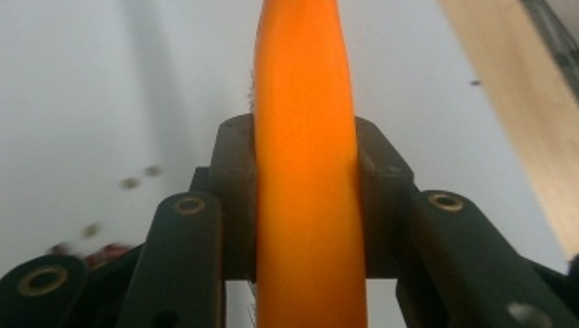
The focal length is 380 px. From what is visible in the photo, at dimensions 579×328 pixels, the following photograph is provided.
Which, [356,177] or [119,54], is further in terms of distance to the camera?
[119,54]

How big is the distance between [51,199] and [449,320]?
0.17 meters

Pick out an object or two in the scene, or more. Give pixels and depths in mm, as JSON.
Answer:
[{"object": "brush handle", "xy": [302, 74], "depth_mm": 85}]

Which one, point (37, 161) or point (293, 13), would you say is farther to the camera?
point (37, 161)

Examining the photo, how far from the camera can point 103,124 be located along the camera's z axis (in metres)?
0.19

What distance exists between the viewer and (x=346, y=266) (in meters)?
0.08

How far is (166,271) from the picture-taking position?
2.19 inches

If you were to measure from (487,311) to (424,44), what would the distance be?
0.23 m

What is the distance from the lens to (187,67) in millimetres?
206

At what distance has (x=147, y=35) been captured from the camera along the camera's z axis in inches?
8.04

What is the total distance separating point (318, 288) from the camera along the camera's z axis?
0.248 ft

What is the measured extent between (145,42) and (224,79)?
0.157 ft

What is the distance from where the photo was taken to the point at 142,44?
0.20 m

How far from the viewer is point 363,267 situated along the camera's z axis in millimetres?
80

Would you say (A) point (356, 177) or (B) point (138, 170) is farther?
(B) point (138, 170)

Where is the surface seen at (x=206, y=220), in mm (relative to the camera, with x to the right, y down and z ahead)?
(-15, 10, 68)

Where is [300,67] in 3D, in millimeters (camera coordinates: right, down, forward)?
(2, -22, 85)

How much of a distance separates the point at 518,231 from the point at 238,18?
20.9 cm
